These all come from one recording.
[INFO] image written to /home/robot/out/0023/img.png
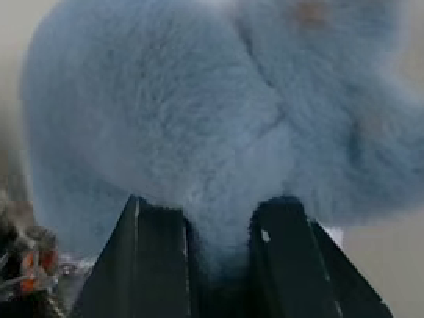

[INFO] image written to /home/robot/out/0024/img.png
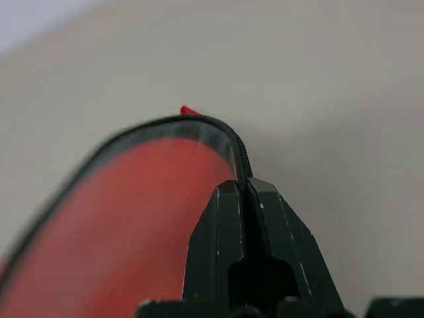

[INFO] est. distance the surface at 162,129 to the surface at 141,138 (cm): 1.6
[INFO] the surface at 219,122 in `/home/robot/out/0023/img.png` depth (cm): 7.7
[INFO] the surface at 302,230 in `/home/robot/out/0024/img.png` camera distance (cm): 6.8
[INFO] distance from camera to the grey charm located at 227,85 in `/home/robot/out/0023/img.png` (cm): 7.8
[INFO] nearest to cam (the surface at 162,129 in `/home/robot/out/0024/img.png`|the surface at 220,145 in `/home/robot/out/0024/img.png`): surface at 220,145 in `/home/robot/out/0024/img.png`
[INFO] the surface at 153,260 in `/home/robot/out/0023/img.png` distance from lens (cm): 7.0
